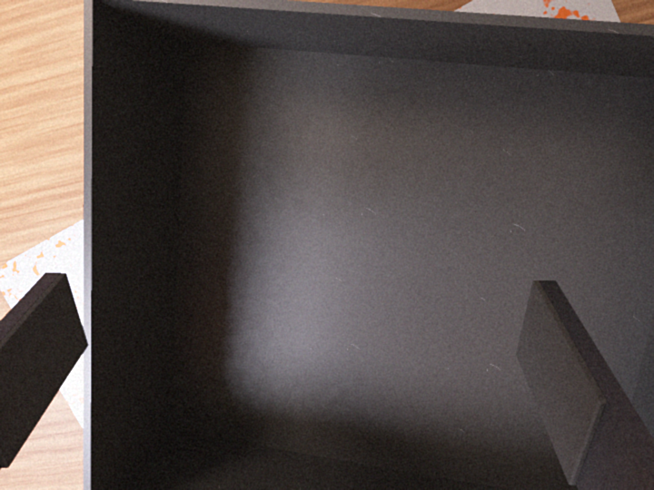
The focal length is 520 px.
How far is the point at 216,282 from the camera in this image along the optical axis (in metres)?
0.202

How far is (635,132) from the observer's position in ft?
0.561

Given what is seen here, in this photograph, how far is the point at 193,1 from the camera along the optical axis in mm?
127

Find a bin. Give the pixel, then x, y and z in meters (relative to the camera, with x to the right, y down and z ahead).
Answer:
(351, 239), at (0.009, -0.002, 0.191)

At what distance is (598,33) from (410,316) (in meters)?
0.111

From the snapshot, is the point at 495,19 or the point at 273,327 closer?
the point at 495,19

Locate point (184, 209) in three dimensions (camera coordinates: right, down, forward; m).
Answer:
(-0.054, -0.014, 0.198)

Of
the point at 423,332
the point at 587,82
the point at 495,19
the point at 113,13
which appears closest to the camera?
the point at 495,19

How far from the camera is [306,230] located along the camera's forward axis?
0.193m

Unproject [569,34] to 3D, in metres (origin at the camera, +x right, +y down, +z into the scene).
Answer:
(0.056, -0.049, 0.120)

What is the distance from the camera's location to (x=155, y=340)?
0.192m

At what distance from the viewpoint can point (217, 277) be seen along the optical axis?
0.202m

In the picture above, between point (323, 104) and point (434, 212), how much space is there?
0.055m

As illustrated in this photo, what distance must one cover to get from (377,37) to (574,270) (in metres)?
0.105

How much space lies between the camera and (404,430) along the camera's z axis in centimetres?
20.3

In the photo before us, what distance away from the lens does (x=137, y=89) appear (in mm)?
157

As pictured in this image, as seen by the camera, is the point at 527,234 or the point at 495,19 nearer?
the point at 495,19

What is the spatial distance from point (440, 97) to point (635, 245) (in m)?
0.083
